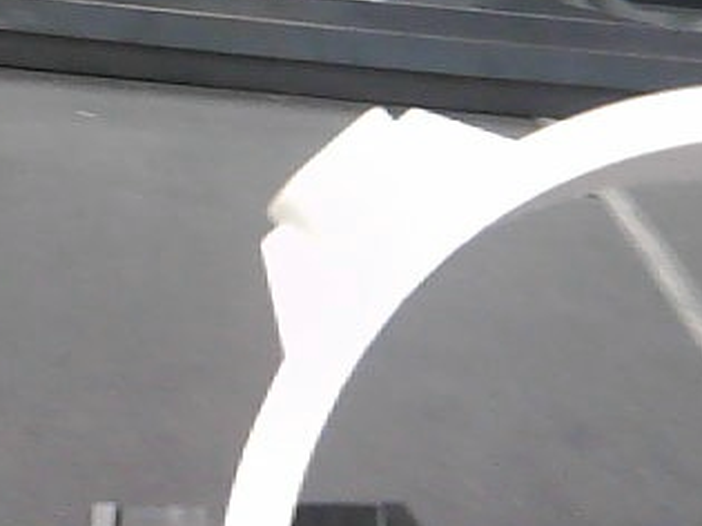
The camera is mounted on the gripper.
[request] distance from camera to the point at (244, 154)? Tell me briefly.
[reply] The depth is 101.3 cm.
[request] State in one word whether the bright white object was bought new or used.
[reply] Unknown
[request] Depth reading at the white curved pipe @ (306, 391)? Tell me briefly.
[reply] It's roughly 11.0 cm from the lens.
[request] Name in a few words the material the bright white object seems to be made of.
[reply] Probably plastic
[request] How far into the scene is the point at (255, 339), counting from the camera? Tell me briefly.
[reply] The point at (255, 339) sits about 73.2 cm away.
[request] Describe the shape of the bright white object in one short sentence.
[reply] It is a curved arc, like part of a ring, with an angular bump on its outer edge.
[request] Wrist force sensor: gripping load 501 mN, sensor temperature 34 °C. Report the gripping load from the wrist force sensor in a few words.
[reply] 501 mN
